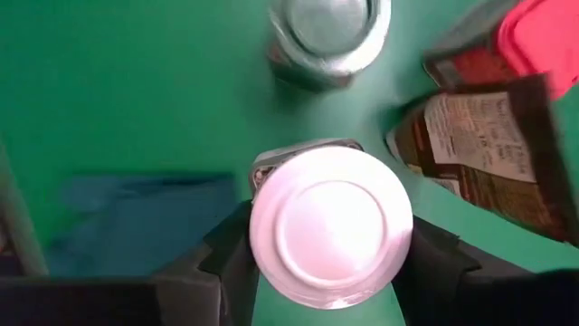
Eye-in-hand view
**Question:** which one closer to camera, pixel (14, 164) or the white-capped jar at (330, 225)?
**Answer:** For pixel (14, 164) versus the white-capped jar at (330, 225), closer to the camera is the white-capped jar at (330, 225).

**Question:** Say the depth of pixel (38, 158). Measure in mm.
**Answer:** The camera is separated from pixel (38, 158) by 217 mm.

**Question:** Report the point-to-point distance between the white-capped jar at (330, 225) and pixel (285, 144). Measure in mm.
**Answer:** The real-world distance between the white-capped jar at (330, 225) and pixel (285, 144) is approximately 143 mm.

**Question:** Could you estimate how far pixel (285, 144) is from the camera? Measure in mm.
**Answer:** The estimated depth of pixel (285, 144) from the camera is 220 mm.

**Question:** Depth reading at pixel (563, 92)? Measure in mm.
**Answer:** The camera's distance to pixel (563, 92) comes out to 139 mm.

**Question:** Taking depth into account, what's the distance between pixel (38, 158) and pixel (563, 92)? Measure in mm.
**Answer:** A straight line from pixel (38, 158) to pixel (563, 92) would be 330 mm long.

